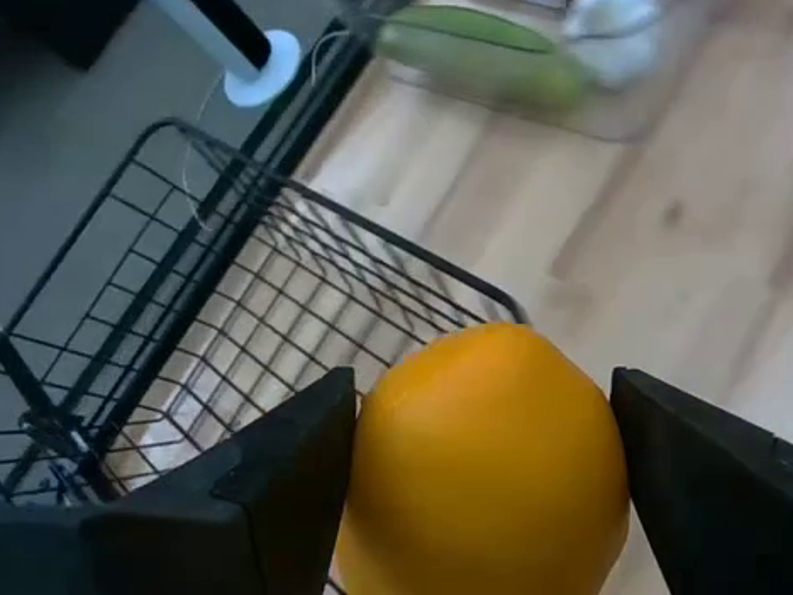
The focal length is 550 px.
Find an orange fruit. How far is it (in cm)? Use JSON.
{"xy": [485, 451], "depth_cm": 8.6}
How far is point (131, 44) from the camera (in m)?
2.17
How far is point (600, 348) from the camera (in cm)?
31.5
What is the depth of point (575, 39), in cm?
33.7
